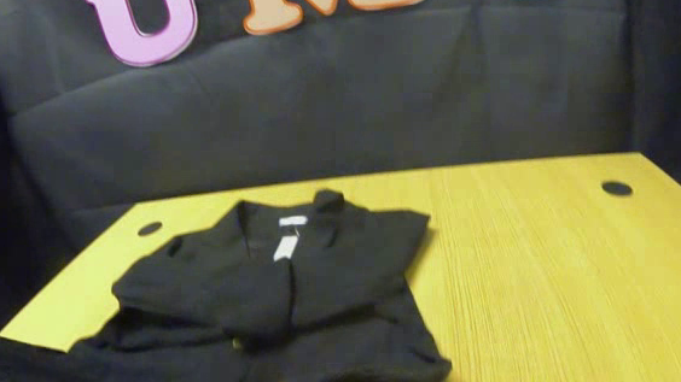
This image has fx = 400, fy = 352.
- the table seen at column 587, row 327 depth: 29.9 centimeters
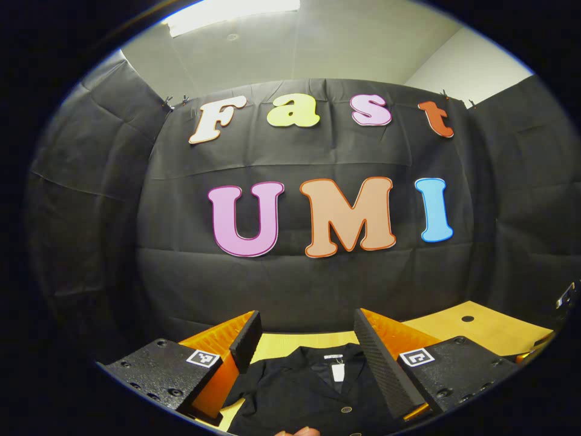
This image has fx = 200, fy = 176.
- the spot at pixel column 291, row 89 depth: 74.6 centimeters
